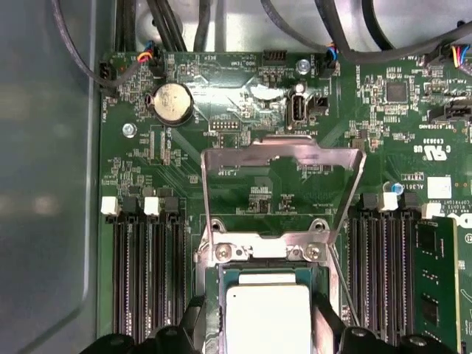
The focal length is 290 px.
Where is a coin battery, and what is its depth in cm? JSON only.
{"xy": [171, 102], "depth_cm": 15.4}
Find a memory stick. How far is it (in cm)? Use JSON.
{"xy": [435, 273], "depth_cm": 13.5}
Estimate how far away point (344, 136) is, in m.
0.159
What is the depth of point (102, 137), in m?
0.158
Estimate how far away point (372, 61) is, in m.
0.153
